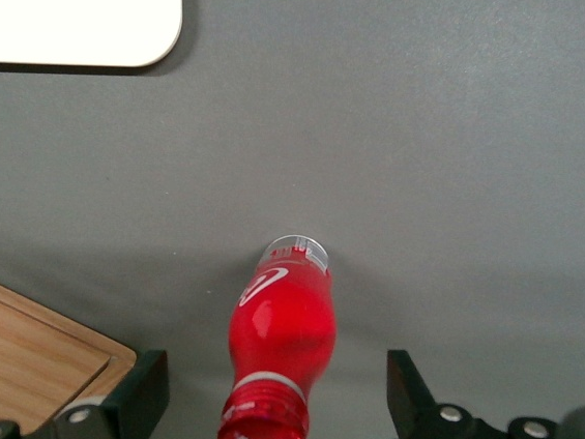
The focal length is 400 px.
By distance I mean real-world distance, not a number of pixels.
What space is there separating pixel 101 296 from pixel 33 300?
0.177 ft

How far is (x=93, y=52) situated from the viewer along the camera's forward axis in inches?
10.57

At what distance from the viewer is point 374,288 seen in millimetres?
295

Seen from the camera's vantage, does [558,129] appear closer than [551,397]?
Yes

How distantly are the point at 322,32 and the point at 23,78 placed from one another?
0.21 metres

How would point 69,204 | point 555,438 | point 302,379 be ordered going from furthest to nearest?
1. point 69,204
2. point 302,379
3. point 555,438

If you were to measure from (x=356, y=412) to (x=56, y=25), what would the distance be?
35.4cm

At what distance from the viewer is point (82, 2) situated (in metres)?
0.26

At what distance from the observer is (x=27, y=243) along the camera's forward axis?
0.977ft

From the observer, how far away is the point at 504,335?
299 mm

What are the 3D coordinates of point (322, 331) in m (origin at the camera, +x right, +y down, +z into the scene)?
(0.013, 0.048, 0.169)

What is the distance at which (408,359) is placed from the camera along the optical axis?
12.7 centimetres

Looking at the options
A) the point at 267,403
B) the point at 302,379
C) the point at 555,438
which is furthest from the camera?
the point at 302,379

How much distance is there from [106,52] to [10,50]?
65 millimetres

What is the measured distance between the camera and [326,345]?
0.553 ft

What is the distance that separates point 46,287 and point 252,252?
16.1 cm

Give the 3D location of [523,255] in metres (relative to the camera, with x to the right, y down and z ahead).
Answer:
(0.169, 0.026, 0.288)

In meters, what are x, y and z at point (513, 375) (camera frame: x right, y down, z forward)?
(0.172, 0.121, 0.304)

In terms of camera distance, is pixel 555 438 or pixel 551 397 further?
pixel 551 397

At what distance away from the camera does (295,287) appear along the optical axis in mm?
181

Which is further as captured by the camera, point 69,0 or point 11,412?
point 69,0

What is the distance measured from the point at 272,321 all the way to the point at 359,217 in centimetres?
14.3

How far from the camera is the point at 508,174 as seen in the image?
27.8cm
